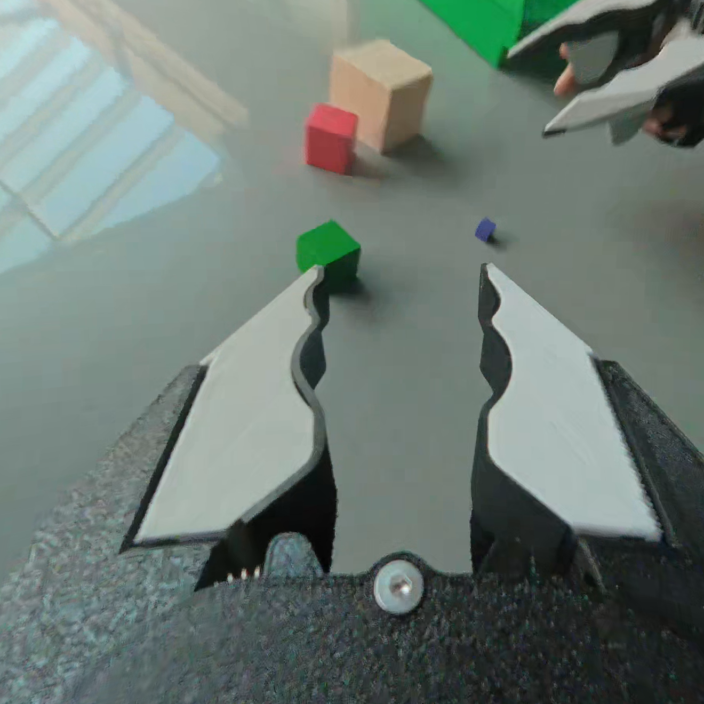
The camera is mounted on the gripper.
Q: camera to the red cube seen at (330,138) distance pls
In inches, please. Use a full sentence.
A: The red cube seen at (330,138) lies at roughly 10.8 in from the camera.
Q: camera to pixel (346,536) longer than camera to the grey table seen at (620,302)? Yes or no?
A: No.
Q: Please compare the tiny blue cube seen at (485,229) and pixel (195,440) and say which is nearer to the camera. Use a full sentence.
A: Between the tiny blue cube seen at (485,229) and pixel (195,440), the one that comes first in depth is pixel (195,440).
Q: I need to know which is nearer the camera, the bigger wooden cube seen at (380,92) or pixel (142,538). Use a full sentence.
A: For the bigger wooden cube seen at (380,92) versus pixel (142,538), closer to the camera is pixel (142,538).
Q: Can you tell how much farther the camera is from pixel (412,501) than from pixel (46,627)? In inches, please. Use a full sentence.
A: Relative to the camera, pixel (412,501) is deeper than pixel (46,627) by 5.2 in.
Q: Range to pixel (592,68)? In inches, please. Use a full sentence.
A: Pixel (592,68) is at a depth of 10.9 in.
